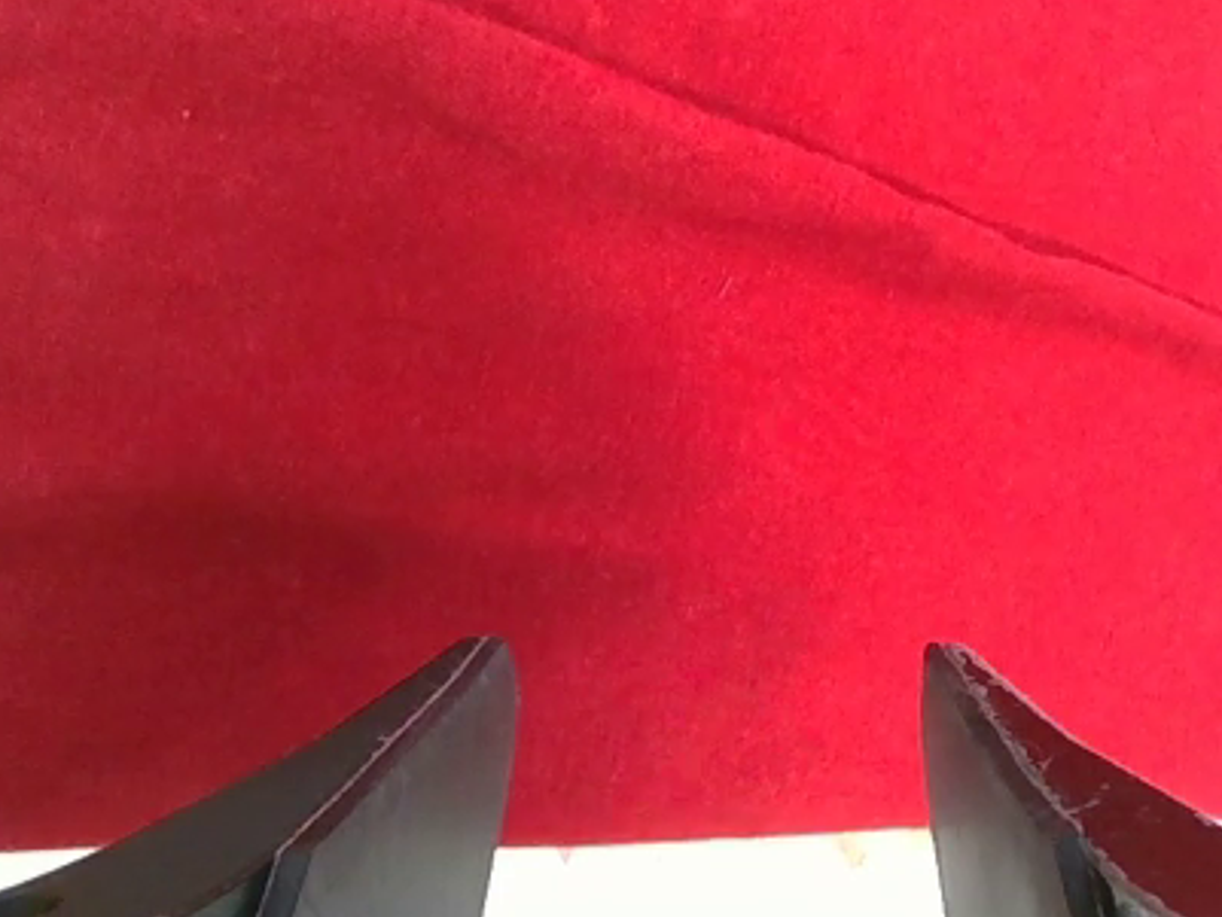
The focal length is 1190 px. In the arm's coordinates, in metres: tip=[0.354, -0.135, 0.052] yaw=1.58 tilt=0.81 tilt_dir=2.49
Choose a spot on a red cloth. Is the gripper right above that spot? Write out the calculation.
Red cloth: pixel (729, 217)
Where the gripper would land: (579, 578)
Gap right in the picture ~ 0.024 m
Gap up in the picture ~ 0.053 m
Picture right, in the arm's axes = (cos(yaw), sin(yaw)) = (cos(1.58), sin(1.58)) = (-0.009, 1.000)
Picture up, in the arm's axes = (-sin(yaw), cos(yaw)) = (-1.000, -0.009)
Move = gap right * picture right + gap up * picture up = 0.024 * (-0.009, 1.000) + 0.053 * (-1.000, -0.009) = (-0.053, 0.024) m
Goal = tip + move = (0.354, -0.135) + (-0.053, 0.024) = (0.301, -0.111) m
Length of the move = sqrt((-0.053)**2 + 0.024**2) = 0.058 m
Lined up (within 0.02 m)? 0.058 >= 0.02, so no
